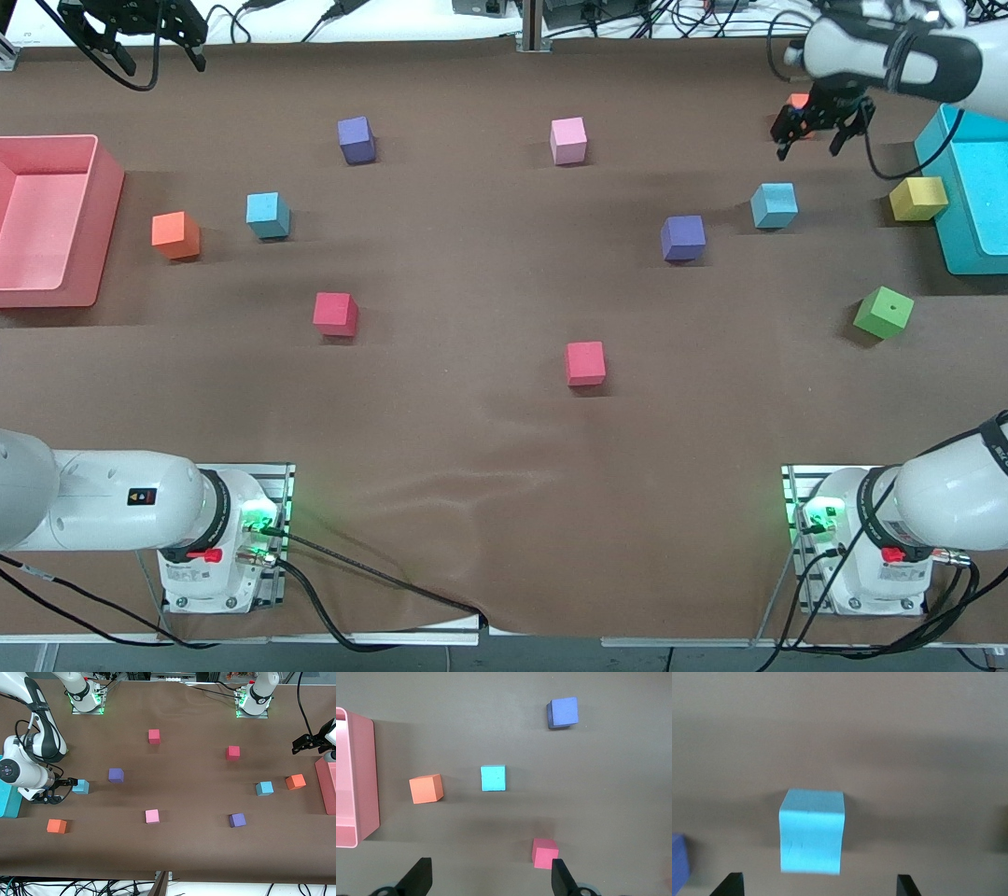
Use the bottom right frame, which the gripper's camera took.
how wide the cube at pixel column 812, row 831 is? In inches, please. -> 2
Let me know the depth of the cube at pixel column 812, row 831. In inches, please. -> 9
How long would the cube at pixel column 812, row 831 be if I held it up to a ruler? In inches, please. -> 3
